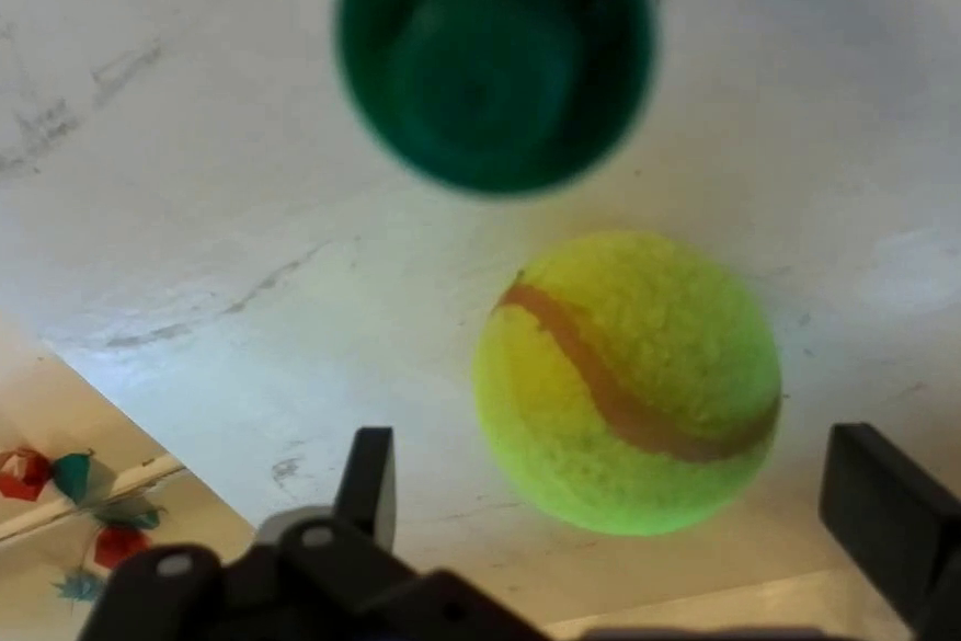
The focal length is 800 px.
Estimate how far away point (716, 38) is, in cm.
14.7
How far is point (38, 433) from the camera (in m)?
0.598
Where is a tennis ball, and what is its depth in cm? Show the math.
Pixel: (626, 365)
Edge pixels: (475, 383), (779, 383)
Apparent size = 779 - 475 = 304 px
Physical size ≈ 5.7 cm
Depth = focal length * physical size / apparent size = 800 * 5.7 / 304 = 15.0 cm
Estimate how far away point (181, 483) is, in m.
0.606
